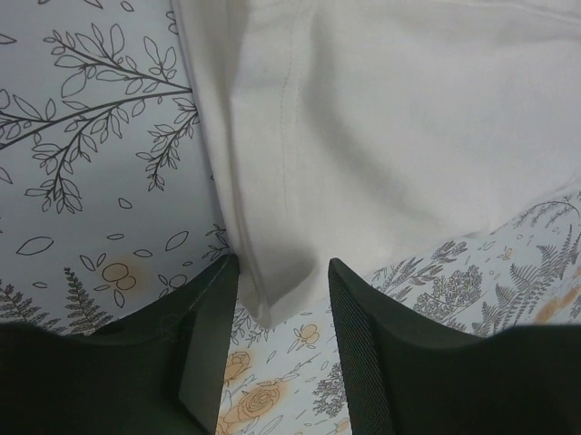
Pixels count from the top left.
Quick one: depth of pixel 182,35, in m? Somewhere near 0.106 meters.
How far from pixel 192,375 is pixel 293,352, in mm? Best guess: 125 millimeters.
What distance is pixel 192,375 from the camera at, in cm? Its depth is about 8.2 centimeters.
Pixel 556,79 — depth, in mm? 185 millimeters or so.
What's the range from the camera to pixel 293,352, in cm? About 19.9 centimeters.
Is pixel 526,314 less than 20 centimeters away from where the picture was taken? No.
